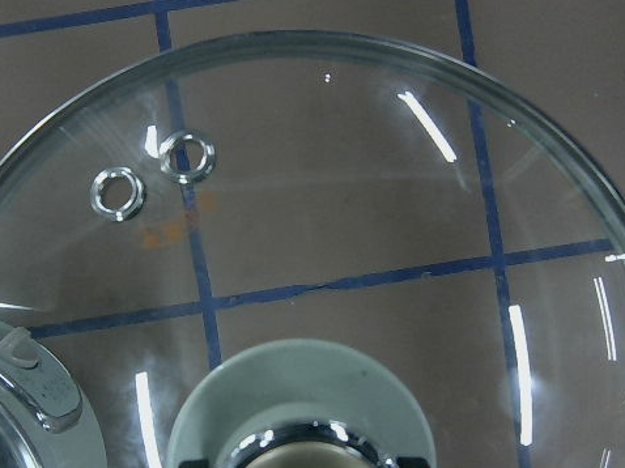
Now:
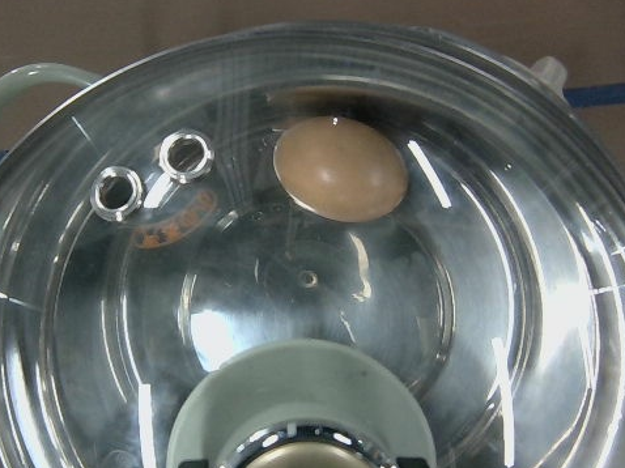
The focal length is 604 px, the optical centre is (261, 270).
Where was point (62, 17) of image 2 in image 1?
out of view
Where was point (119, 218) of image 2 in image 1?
moved
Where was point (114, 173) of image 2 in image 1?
moved
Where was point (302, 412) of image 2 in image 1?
moved
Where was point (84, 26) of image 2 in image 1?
out of view
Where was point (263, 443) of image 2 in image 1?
moved
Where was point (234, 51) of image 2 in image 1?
moved
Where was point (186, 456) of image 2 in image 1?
moved
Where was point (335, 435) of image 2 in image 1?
moved
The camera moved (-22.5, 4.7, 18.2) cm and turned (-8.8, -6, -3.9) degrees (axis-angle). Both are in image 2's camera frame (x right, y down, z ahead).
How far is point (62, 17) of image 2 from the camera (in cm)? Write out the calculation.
Match in image 1: out of view, so can't triangulate
Depth by eye ≈ 32.4 cm
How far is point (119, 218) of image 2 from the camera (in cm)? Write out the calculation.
Match in image 1: it moved, so can't triangulate
Depth by eye ≈ 23.1 cm
